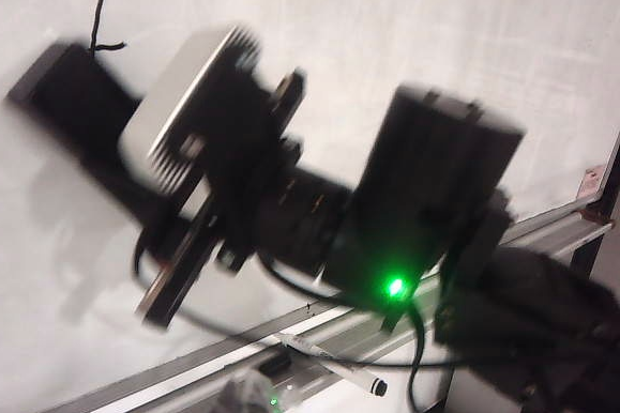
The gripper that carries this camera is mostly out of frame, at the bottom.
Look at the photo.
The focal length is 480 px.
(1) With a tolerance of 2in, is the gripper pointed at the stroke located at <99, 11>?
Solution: No
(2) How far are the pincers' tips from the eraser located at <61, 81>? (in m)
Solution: 0.243
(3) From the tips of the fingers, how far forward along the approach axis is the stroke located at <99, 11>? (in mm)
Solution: 250
